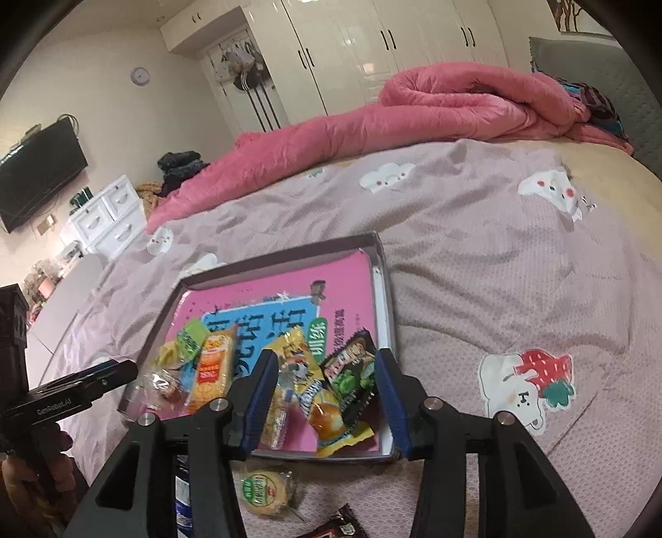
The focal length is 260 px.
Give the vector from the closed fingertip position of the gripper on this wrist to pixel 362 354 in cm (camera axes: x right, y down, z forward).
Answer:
(2.3, 0.9, 4.3)

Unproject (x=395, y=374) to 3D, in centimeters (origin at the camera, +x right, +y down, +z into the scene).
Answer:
(2.8, 3.5, 9.7)

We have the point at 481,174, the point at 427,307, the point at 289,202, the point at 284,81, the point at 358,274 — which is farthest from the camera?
the point at 284,81

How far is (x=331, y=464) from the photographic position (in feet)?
0.482

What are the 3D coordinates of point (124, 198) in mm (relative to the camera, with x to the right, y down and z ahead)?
(-1330, -595, 1185)

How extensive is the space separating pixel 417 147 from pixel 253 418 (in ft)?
1.581

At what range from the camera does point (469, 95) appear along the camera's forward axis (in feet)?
1.702

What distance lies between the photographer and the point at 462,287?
0.207m

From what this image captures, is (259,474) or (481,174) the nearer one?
(259,474)

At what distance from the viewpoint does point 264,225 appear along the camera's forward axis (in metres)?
0.423

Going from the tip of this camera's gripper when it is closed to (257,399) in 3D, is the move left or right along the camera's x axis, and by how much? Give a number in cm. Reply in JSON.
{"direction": "left", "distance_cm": 2.7}

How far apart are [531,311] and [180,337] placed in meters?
0.372

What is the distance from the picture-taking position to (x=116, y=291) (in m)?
0.456

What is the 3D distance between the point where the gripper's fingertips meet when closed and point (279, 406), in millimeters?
64

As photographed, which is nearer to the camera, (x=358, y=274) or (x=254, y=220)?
(x=358, y=274)

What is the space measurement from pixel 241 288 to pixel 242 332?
8.0 cm

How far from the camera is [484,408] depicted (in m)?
0.139

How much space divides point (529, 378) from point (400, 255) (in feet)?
0.608

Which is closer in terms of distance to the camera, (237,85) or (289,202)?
(289,202)

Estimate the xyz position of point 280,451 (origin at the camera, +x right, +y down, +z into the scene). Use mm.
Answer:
(-33, 114, 151)

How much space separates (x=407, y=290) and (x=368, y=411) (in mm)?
122

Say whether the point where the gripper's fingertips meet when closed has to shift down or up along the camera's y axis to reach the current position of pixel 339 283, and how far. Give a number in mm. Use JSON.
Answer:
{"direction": "up", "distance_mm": 43}

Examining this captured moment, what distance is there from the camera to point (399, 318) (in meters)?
0.219

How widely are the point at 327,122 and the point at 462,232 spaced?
1.831ft

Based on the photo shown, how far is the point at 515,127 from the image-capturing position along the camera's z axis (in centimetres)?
48.3

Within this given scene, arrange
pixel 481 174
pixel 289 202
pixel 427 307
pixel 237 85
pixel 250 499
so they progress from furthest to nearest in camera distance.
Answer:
1. pixel 237 85
2. pixel 289 202
3. pixel 481 174
4. pixel 427 307
5. pixel 250 499

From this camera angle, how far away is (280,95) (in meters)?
1.954
